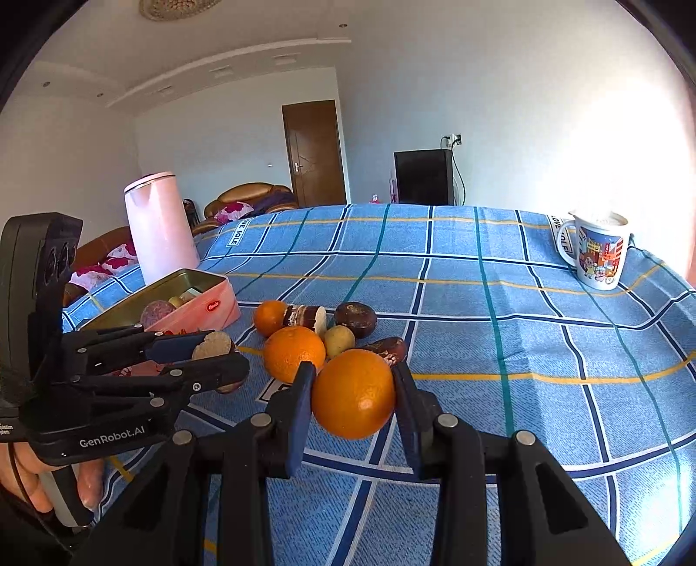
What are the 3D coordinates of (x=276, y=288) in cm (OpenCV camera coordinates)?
(-9.7, -1.5, 33.9)

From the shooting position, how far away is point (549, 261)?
31.9 cm

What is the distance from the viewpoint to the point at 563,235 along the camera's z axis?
12.74 inches

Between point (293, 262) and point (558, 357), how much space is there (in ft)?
1.236

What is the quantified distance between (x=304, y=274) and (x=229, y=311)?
0.421 ft

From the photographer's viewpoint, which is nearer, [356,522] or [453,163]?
[356,522]

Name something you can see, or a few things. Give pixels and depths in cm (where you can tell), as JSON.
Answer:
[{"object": "printed mug", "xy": [598, 250]}, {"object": "orange", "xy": [353, 394], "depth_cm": 9.5}, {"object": "yellowish fruit", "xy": [339, 342], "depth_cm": 20.3}, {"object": "pink kettle", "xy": [159, 227], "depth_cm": 39.6}, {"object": "tin", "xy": [209, 300], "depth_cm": 25.0}]

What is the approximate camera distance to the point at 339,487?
0.384ft

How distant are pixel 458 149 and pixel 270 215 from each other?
148.9cm

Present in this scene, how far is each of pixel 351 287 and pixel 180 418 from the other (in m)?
0.233

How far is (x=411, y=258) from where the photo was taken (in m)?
0.377

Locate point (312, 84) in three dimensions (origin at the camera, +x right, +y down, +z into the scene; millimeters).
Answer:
(-640, -3512, 3285)

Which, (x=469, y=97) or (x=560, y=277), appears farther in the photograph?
(x=469, y=97)

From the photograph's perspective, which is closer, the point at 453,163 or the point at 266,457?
the point at 266,457

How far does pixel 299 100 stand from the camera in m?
3.385

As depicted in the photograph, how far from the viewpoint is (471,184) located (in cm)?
143.8

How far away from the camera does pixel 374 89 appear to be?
2265 millimetres

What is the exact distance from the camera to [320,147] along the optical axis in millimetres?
3896
